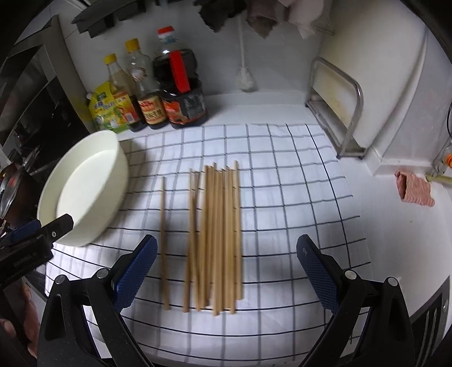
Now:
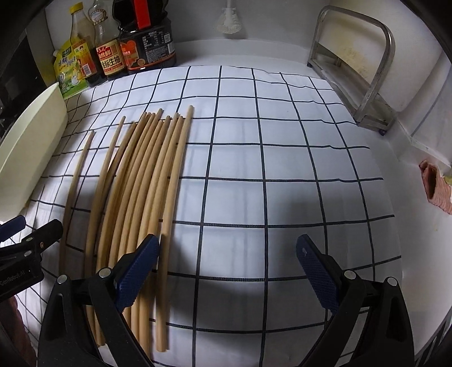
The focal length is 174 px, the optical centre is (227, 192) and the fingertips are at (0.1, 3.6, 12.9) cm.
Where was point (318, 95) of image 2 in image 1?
[312, 142]
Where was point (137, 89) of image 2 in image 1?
[188, 144]
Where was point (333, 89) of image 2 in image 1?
[324, 132]
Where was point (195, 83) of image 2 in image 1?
[232, 141]
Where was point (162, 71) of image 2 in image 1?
[204, 129]
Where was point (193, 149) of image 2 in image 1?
[243, 190]
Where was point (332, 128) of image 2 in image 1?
[321, 167]
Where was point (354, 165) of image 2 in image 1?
[334, 191]
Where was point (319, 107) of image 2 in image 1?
[313, 152]
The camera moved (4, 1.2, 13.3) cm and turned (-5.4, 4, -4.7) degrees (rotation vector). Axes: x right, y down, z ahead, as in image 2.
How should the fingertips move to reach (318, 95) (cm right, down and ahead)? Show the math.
Match in image 1: (312, 142)
Lens distortion: too large to triangulate
Depth: about 18.7 cm
Right of the camera: about 12.5 cm
Down from the camera: about -13.3 cm
Offset = (right, down, depth) - fingertips = (12.5, -13.3, 18.7) - (0.1, 3.6, 12.9) = (12.4, -16.9, 5.8) cm
Would the fingertips close on that exact spot? no
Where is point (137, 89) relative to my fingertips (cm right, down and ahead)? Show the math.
Match in image 1: (188, 144)
Lens distortion: too large to triangulate
Depth: about 20.3 cm
Right of the camera: about -13.5 cm
Down from the camera: about -15.6 cm
Offset = (right, down, depth) - fingertips = (-13.5, -15.6, 20.3) - (0.1, 3.6, 12.9) = (-13.6, -19.2, 7.4) cm
Would the fingertips close on that exact spot? no
